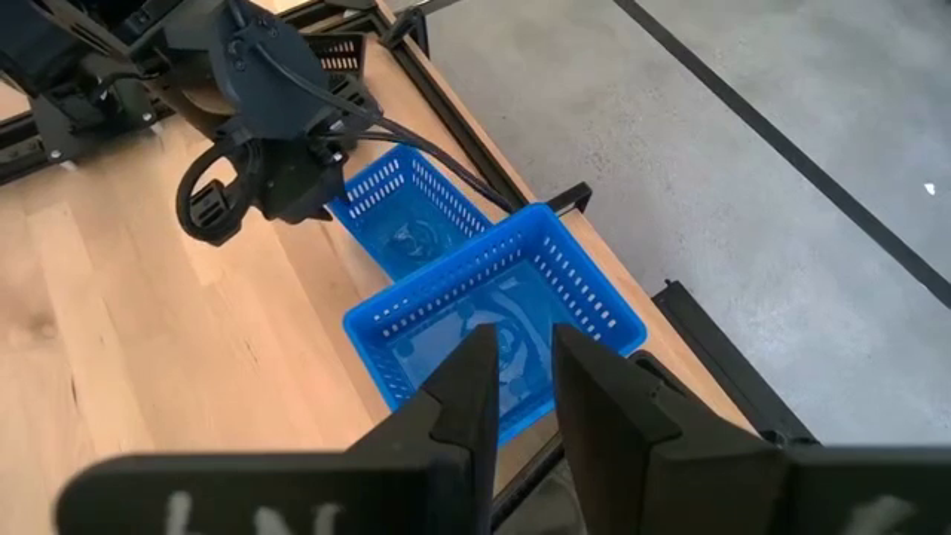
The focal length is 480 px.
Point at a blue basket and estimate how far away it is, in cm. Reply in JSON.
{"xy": [523, 283], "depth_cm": 35.1}
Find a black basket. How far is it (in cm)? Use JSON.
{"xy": [338, 49], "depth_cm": 62.2}
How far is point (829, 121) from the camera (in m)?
1.609
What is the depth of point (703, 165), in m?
1.535
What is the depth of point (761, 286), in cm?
137.7
